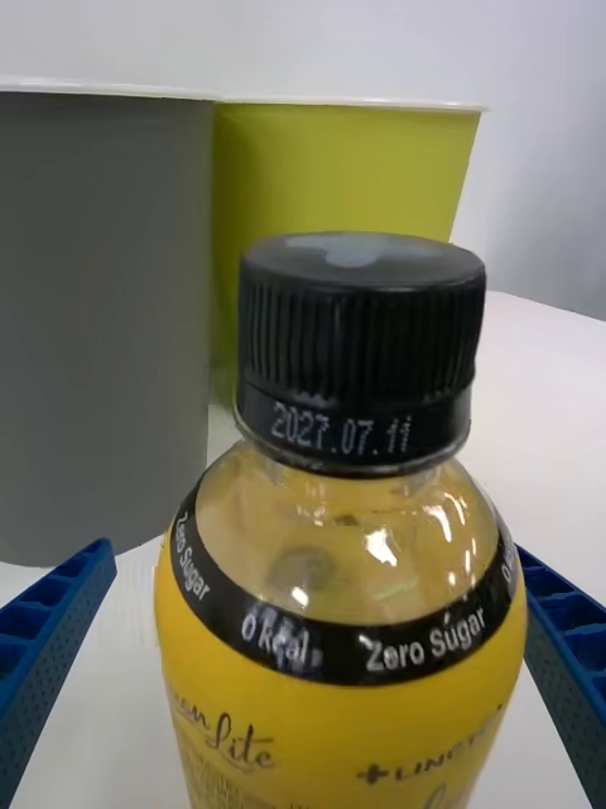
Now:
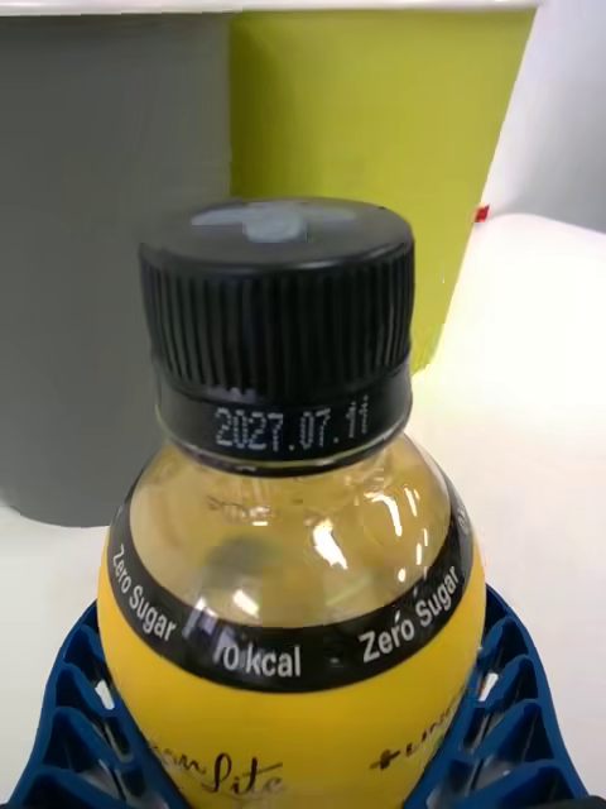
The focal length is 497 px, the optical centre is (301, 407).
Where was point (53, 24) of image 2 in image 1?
[62, 104]
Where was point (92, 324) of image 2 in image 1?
[77, 362]
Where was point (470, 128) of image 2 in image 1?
[431, 203]
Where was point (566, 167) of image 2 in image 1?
[530, 245]
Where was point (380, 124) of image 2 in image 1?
[350, 197]
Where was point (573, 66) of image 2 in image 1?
[530, 160]
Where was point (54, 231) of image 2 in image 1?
[48, 276]
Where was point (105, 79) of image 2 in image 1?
[103, 148]
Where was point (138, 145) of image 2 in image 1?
[129, 205]
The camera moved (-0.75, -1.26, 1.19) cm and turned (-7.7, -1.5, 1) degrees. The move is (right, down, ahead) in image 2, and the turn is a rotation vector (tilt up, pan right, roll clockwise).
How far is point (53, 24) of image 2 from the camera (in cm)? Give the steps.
Same point in image 1: (62, 104)
Lens distortion: small
Without the rotation = (62, 104) rotated by (7.7, 1.5, -1) degrees = (49, 13)
Shift in y = 13 − 24 = -11 px
Pixels from centre = 13 − 407 = -394 px
Depth = (focal length × move down − pixels from centre × move ahead) / shift = (497 × (-1.26) − (-394) × 1.19) / (-11) = (-626.22 − (-468.86)) / (-11) = -157.36 / (-11) = 14.3 cm
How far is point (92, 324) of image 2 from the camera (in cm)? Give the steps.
Same point in image 1: (77, 362)
Lens distortion: small
Without the rotation = (77, 362) rotated by (7.7, 1.5, -1) degrees = (87, 298)
Shift in y = 298 − 324 = -26 px
Pixels from centre = 298 − 407 = -109 px
Depth = (focal length × move down − pixels from centre × move ahead) / shift = (497 × (-1.26) − (-109) × 1.19) / (-26) = (-626.22 − (-129.71)) / (-26) = -496.51 / (-26) = 19.1 cm
